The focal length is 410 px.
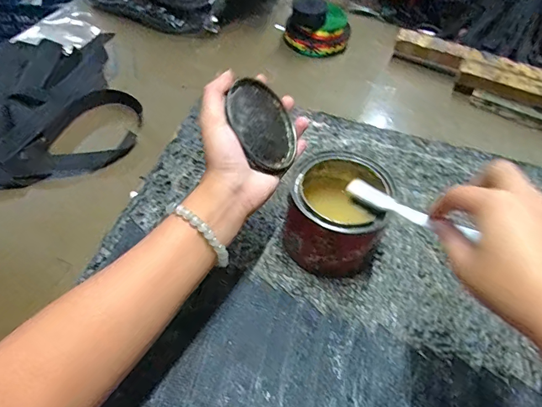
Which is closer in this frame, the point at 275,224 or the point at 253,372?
the point at 253,372

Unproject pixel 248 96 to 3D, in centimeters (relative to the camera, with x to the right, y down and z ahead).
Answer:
(-2.1, -10.1, 39.1)

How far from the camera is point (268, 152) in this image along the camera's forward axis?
390 mm

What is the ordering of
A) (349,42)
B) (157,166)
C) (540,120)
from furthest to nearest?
(349,42)
(540,120)
(157,166)

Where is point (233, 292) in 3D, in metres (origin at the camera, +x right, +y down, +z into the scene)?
(-0.037, 0.088, 0.410)

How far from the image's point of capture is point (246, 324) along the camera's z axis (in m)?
0.390

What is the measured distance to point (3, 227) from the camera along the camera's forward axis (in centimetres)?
47.4

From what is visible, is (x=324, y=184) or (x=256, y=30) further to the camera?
(x=256, y=30)

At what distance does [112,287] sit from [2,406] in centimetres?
8.8

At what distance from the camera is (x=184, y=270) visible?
30.9 cm

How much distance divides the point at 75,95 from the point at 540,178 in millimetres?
650

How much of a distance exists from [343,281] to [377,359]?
0.083m

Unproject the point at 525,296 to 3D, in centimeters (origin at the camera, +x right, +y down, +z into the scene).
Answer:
(13.9, 5.0, 22.5)

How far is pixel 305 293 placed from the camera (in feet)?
1.376

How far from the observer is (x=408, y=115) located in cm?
64.0

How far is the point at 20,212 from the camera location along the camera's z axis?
0.483 m

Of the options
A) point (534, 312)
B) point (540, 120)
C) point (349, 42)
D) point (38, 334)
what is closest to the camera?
point (534, 312)

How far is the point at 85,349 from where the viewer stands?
0.264m

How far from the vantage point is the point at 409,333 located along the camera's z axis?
0.403 m

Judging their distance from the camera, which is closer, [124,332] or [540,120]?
[124,332]

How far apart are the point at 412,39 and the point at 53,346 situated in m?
0.682

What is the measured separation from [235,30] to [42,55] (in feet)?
1.076

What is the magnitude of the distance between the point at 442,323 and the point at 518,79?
1.471 ft
